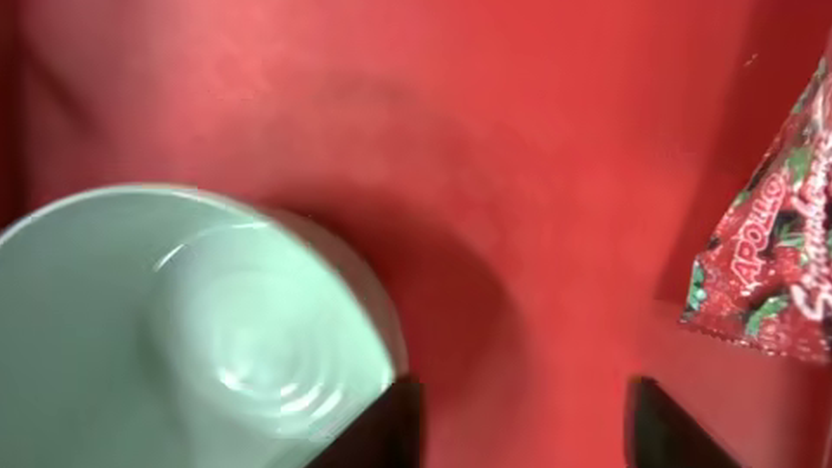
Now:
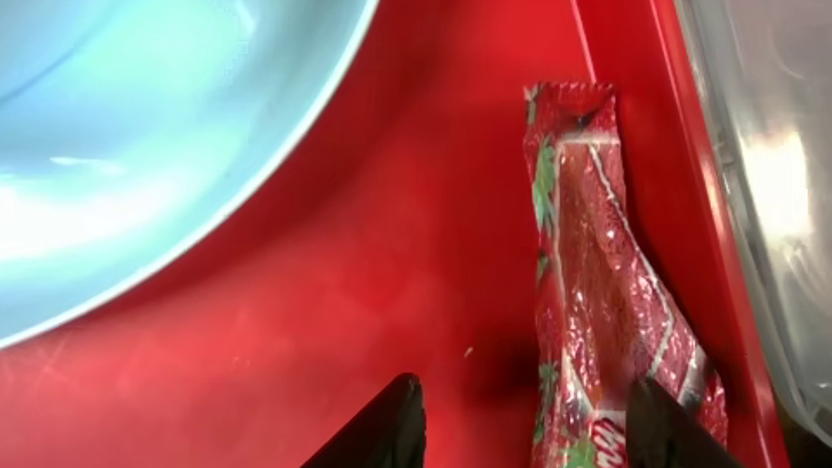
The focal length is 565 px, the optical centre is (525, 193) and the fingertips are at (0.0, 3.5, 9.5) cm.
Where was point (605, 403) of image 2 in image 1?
out of view
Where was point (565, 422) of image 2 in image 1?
[801, 127]
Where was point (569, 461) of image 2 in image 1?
[791, 159]
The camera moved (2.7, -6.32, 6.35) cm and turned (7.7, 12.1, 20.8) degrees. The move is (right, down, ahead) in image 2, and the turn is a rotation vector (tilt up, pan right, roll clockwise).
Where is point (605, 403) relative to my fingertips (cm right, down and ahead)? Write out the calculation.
Match in image 1: out of view, so can't triangulate
Estimated depth ≈ 11.3 cm
Right of the camera = (x − centre x) × depth / focal length = (605 − 525) × 11.3 / 565 = 1.6 cm
Down from the camera = (y − centre y) × depth / focal length = (403 − 193) × 11.3 / 565 = 4.2 cm
Offset = (right, down, depth) − fingertips = (1.6, 4.2, 11.3) − (0.0, 3.5, 9.5) = (1.6, 0.7, 1.8) cm
Is that point where the fingertips would close? maybe
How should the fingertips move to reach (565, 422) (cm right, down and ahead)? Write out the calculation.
Match in image 1: (801, 127)
Lens distortion: small
Corrected for the turn = (801, 127) rotated by (-7.7, -12.1, -20.8) degrees = (640, 139)
Parallax in y = 139 − 422 = -283 px
Pixels from centre = 139 − 193 = -54 px
Depth = (focal length × move down − pixels from centre × move ahead) / parallax = (565 × (-6.32) − (-54) × 6.35) / (-283) = (-3570.8 − (-342.9)) / (-283) = -3227.9 / (-283) = 11.4 cm
Right of the camera = (x − centre x) × depth / focal length = (565 − 525) × 11.4 / 565 = 0.8 cm
Down from the camera = (y − centre y) × depth / focal length = (422 − 193) × 11.4 / 565 = 4.6 cm
Offset = (right, down, depth) − fingertips = (0.8, 4.6, 11.4) − (0.0, 3.5, 9.5) = (0.8, 1.1, 1.9) cm
Is that point where the fingertips would close? no
